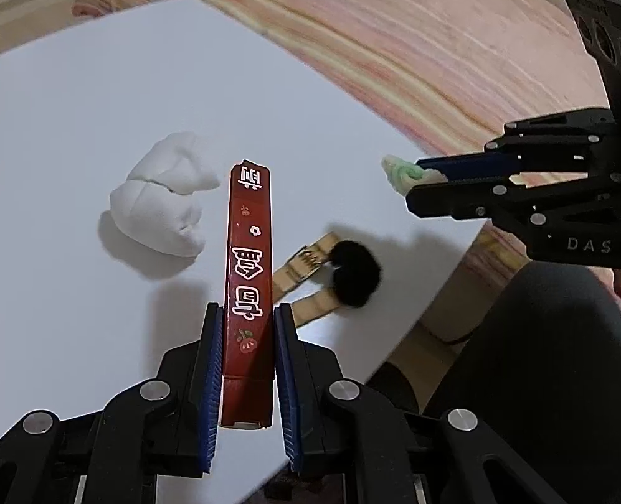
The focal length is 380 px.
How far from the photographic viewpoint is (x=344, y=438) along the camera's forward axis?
7.3cm

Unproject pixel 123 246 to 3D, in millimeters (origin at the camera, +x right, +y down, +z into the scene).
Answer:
(-96, -2, 181)

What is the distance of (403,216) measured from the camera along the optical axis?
0.820ft

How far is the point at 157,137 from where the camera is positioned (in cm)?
22.6

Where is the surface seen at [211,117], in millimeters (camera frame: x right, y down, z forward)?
(-67, -94, 249)

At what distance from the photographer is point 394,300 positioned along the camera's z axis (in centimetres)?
21.3

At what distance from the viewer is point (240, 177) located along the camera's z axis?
13.9cm

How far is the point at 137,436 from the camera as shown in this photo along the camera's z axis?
62 mm

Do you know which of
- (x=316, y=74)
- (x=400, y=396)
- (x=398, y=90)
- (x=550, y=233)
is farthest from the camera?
(x=400, y=396)

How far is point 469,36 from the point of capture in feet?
2.422

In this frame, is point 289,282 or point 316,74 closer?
point 289,282

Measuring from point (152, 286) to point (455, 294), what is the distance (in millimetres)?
490

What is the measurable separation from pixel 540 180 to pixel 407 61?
277 mm

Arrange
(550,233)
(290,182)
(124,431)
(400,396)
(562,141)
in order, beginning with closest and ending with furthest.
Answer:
1. (124,431)
2. (550,233)
3. (562,141)
4. (290,182)
5. (400,396)

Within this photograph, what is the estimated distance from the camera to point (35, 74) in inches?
8.86

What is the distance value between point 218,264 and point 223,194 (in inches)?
1.84

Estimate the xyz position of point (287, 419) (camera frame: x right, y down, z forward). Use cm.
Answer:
(-0.4, 3.7, 8.0)

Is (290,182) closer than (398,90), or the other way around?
(290,182)

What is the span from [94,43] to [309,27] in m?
0.392

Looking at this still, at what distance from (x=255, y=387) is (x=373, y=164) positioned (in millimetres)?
201

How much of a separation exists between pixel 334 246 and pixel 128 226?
0.104 meters

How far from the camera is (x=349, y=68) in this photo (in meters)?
0.518

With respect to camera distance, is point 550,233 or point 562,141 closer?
point 550,233
